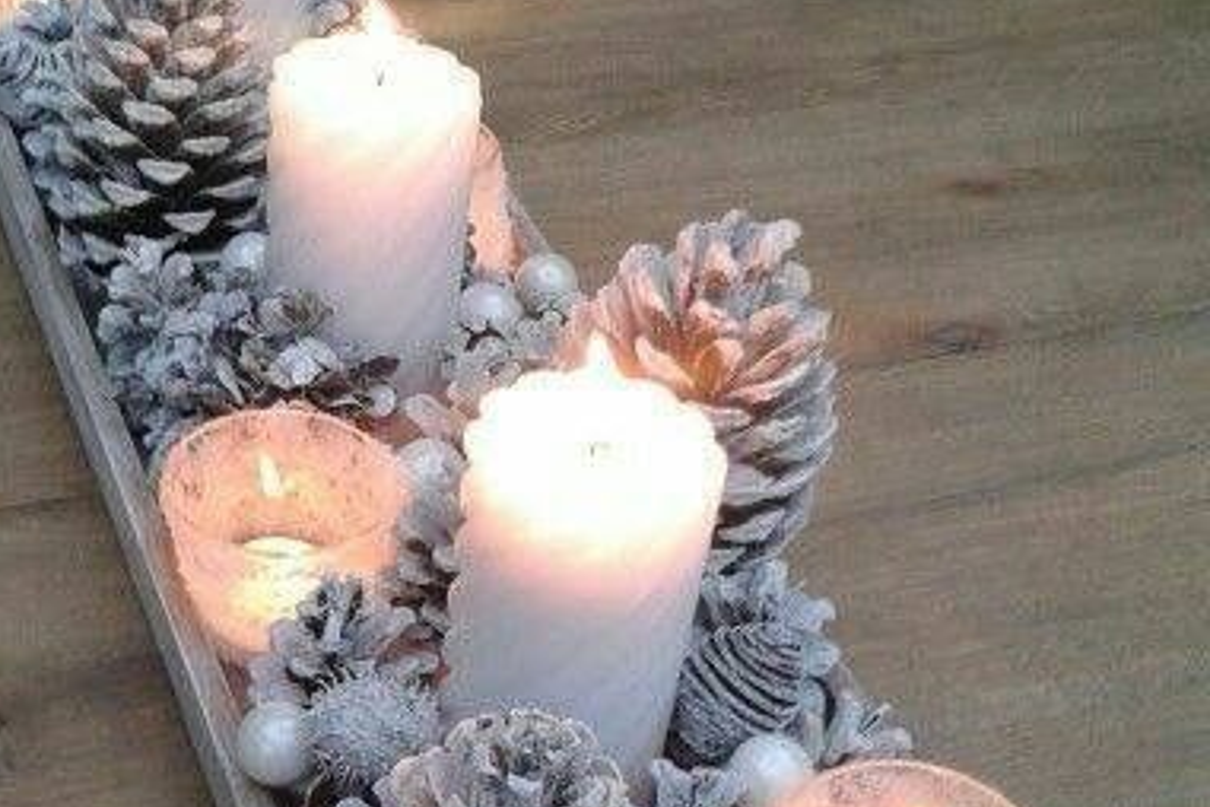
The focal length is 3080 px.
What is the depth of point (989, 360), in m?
1.024
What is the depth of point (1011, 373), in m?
1.017
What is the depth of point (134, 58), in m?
0.958
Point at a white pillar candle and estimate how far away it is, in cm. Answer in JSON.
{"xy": [582, 554], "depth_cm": 73.6}
